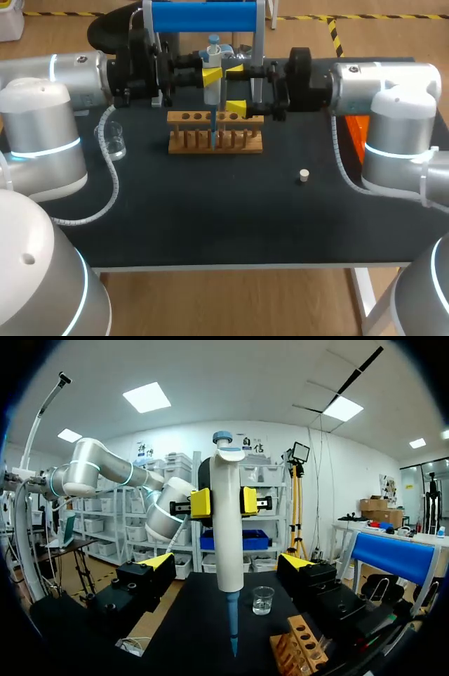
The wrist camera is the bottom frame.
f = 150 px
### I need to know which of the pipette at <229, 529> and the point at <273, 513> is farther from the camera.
the point at <273, 513>

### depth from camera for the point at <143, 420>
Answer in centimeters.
206.7 centimeters

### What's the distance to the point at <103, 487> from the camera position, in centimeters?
204.0 centimeters

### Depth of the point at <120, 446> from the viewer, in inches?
94.8 inches

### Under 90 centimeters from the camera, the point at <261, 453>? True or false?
false

